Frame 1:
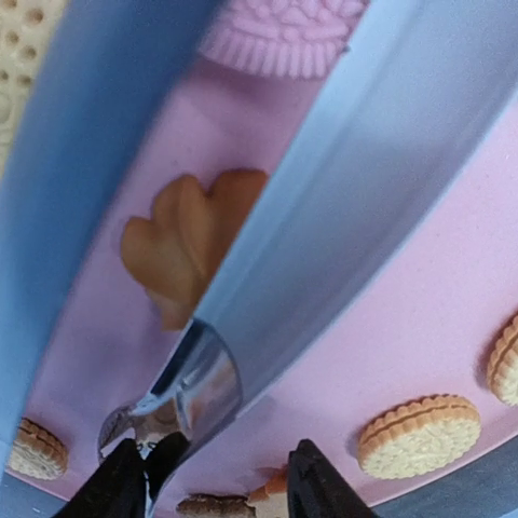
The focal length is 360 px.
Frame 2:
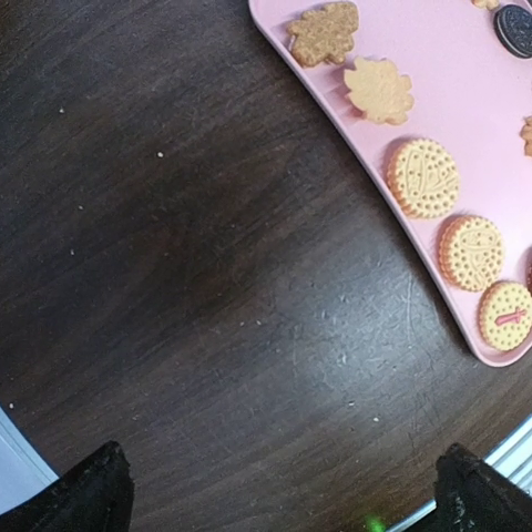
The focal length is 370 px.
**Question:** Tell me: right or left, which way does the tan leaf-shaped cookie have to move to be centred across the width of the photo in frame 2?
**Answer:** left

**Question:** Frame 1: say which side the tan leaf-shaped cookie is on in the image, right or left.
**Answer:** left

